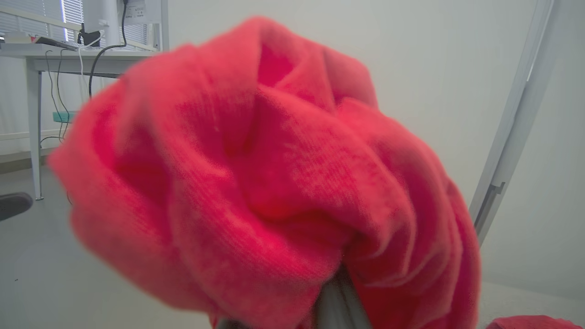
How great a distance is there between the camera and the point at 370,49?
21.20 inches

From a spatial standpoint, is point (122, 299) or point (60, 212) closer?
point (122, 299)

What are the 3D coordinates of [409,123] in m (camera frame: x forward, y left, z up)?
(0.569, -0.302, 0.103)

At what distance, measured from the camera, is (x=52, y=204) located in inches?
46.12

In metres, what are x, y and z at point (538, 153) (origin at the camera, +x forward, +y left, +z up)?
(0.501, -0.580, 0.025)

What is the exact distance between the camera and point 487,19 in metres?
0.458

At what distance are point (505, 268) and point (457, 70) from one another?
56.0 cm

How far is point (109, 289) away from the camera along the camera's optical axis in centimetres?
69.4

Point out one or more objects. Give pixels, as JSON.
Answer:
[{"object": "desk", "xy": [45, 50]}]

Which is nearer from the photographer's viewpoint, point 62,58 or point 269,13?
point 269,13

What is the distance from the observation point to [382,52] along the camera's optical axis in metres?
0.534

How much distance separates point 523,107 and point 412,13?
13.08 inches

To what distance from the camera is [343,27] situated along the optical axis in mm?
540

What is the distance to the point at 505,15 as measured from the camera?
44.5 cm

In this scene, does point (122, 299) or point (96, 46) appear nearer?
point (122, 299)

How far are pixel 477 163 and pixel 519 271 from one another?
1.109 feet

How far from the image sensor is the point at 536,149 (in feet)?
1.641

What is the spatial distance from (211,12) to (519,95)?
793mm
